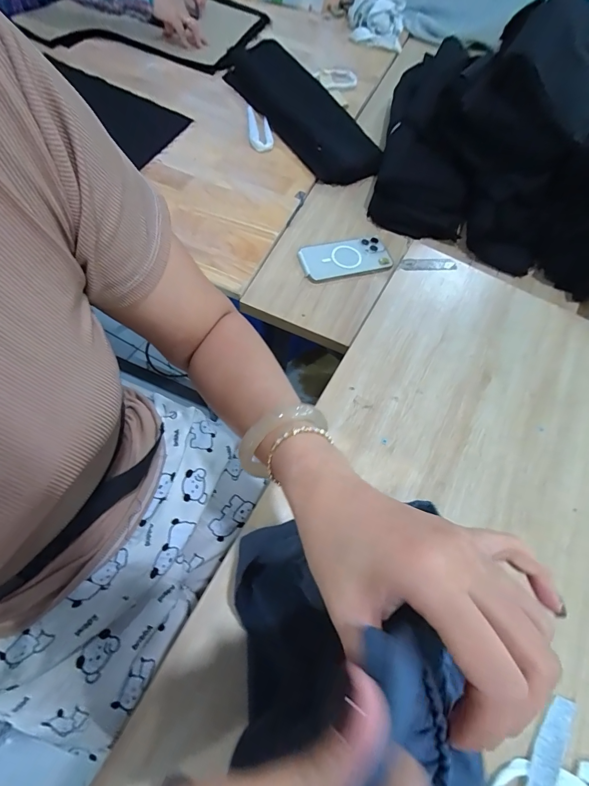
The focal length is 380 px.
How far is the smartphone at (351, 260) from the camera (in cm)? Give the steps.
Edges: (301, 267), (387, 251)
Physical size parallel to the image plane ≈ 15.7 cm
Size in pixels = √((387 - 301)² + (267 - 251)²) = 87 px
Distance from the camera = focal length × physical size / size in pixels = 380 × 15.7 / 87 = 68.6 cm
